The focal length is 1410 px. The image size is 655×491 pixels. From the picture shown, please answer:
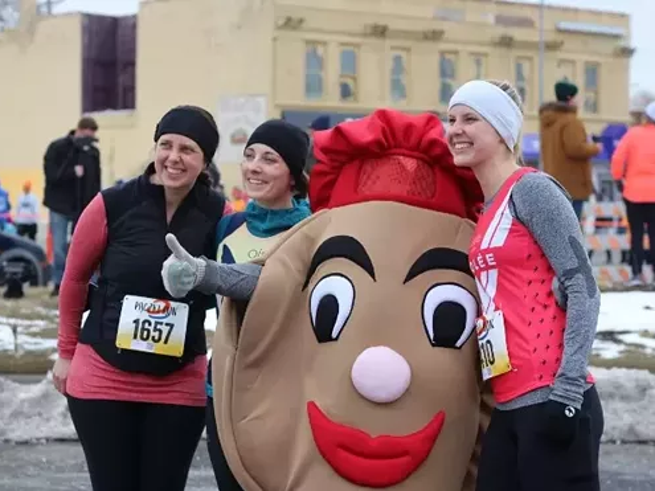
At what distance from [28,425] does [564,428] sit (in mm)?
5485

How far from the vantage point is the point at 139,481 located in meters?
5.09

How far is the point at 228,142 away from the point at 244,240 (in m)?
36.7

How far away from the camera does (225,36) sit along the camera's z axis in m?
42.2

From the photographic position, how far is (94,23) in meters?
48.4

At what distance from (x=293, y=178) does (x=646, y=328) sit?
7793 millimetres

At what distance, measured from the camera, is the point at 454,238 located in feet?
15.2

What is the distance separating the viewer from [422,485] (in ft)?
14.6

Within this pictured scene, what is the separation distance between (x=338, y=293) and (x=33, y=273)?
48.6 ft

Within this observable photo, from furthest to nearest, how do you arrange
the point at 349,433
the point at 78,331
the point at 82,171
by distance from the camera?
the point at 82,171 > the point at 78,331 > the point at 349,433

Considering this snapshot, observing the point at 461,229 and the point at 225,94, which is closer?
the point at 461,229

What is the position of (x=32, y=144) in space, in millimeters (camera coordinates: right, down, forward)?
(-10279, -3503, 49183)

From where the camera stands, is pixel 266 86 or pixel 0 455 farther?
pixel 266 86

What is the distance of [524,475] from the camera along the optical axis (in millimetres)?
4137

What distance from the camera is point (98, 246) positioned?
5101 mm

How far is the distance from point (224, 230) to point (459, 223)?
931 millimetres

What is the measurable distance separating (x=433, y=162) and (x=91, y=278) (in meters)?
1.38

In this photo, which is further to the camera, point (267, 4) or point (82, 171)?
point (267, 4)

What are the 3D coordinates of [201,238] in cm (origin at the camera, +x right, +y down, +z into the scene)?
(-45, -2, 510)

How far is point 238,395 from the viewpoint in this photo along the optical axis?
4.65m

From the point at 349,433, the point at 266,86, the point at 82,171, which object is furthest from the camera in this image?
the point at 266,86

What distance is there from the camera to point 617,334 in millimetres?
12173

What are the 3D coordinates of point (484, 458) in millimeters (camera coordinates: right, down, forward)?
(477, 645, 4274)
